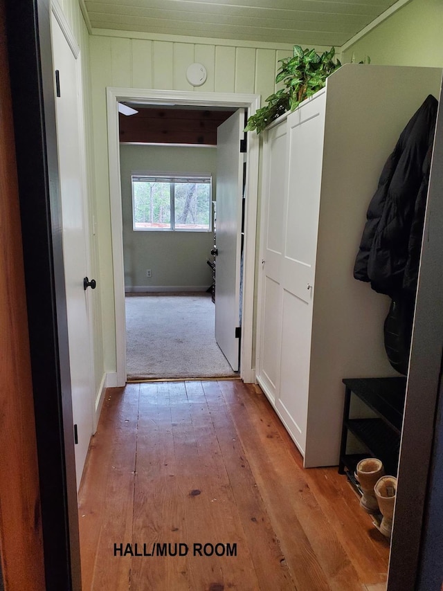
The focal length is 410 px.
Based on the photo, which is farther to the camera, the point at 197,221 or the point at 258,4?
the point at 197,221

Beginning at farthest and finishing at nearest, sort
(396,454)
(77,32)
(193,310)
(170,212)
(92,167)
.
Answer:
(170,212) > (193,310) > (92,167) > (77,32) > (396,454)

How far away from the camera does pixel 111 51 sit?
2.64m

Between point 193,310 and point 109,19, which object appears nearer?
point 109,19

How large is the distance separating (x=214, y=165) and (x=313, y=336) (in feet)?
16.4

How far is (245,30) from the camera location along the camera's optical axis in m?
2.59

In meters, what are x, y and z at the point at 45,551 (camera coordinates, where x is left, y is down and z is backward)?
(0.40, 0.58, -0.93)

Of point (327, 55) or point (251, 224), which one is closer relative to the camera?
point (327, 55)

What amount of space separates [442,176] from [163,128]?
521 cm

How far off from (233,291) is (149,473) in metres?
1.56

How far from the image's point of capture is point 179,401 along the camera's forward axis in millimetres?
2877

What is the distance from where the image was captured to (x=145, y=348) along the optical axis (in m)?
3.91

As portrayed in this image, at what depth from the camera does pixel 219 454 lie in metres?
2.26

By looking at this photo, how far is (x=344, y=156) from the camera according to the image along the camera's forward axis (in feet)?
6.17

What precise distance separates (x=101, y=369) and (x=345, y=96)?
2.23m

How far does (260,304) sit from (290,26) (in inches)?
70.5

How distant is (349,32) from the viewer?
261cm

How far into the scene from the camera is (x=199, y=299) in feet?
20.3

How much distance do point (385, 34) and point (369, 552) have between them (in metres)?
2.62

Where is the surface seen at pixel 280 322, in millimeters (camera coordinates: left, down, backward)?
(-364, 168, -2545)

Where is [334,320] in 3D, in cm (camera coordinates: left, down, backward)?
(-55, 12, -201)

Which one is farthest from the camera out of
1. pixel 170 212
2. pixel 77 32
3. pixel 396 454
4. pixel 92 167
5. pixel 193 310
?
pixel 170 212

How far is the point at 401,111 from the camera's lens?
6.10 feet
